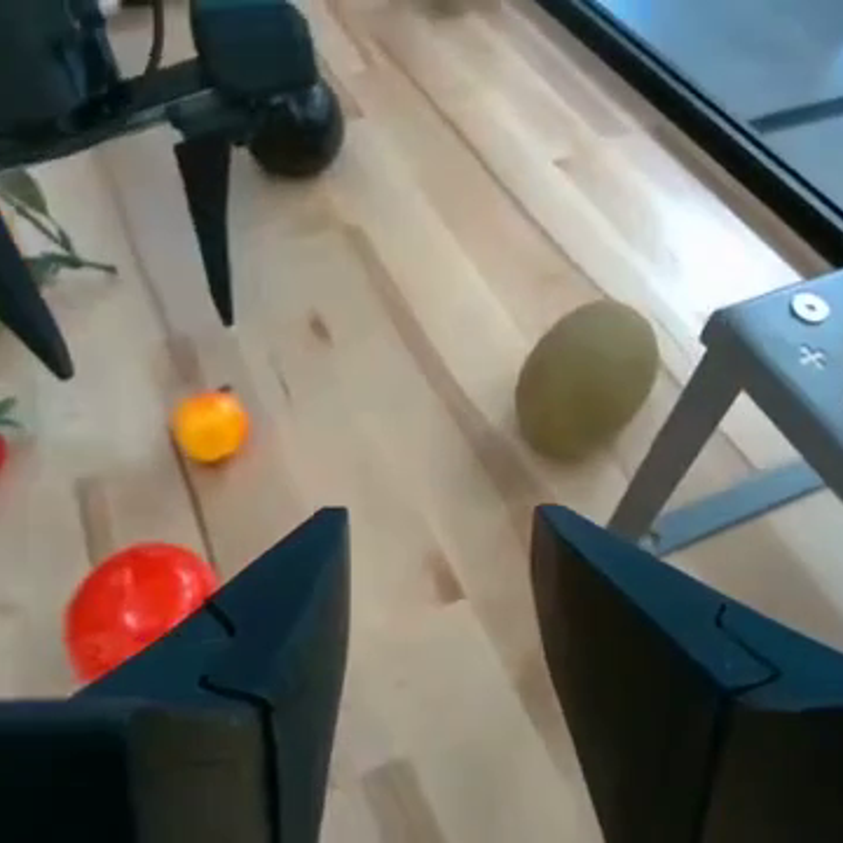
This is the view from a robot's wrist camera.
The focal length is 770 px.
Question: If the camera pans left, will the brown kiwi drift toward the middle of the frame?
Answer: no

Question: To drop the brown kiwi out of the shot soonest, which way should the camera pan, right or left?
Answer: left

